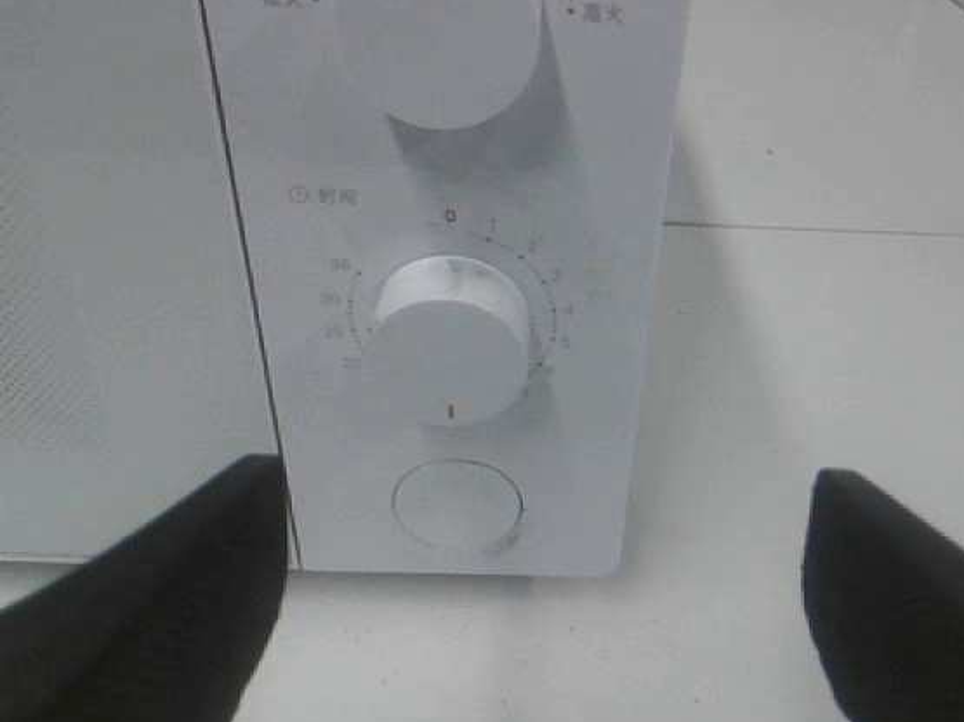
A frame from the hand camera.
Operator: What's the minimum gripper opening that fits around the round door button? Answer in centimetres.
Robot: 3.5 centimeters
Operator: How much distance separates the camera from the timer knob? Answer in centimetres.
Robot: 18.8 centimeters
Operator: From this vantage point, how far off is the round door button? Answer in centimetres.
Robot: 24.0 centimeters
